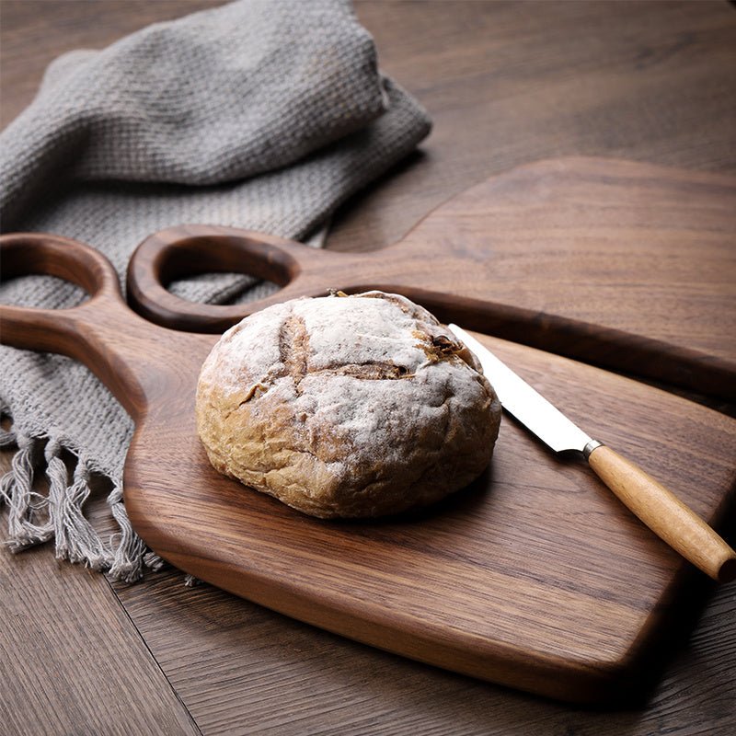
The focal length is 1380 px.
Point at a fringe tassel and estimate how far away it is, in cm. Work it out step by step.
Location: (72, 512)
Edges: (51, 441), (93, 569)
Size in pixels = sqrt((93 - 51)^2 + (569 - 441)^2) = 135 px
Physical size: about 6.1 cm
Depth = focal length * physical size / size in pixels = 1380 * 6.1 / 135 = 62.4 cm
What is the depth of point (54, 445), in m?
0.656
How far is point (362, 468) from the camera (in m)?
0.567
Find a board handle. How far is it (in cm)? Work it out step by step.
Location: (219, 258)
Edges: (127, 282), (351, 257)
Size in pixels = sqrt((351 - 127)^2 + (282 - 257)^2) = 225 px
Physical size: about 12.1 cm
Depth = focal length * physical size / size in pixels = 1380 * 12.1 / 225 = 74.2 cm
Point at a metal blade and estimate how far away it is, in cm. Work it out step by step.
Location: (525, 400)
Edges: (450, 327), (582, 450)
Size in pixels = sqrt((582 - 450)^2 + (450 - 327)^2) = 180 px
Physical size: about 8.3 cm
Depth = focal length * physical size / size in pixels = 1380 * 8.3 / 180 = 63.6 cm
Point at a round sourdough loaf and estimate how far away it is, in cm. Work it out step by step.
Location: (348, 405)
Edges: (199, 391), (500, 419)
Size in pixels = sqrt((500 - 199)^2 + (419 - 391)^2) = 302 px
Physical size: about 12.8 cm
Depth = focal length * physical size / size in pixels = 1380 * 12.8 / 302 = 58.5 cm
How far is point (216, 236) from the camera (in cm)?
74.5
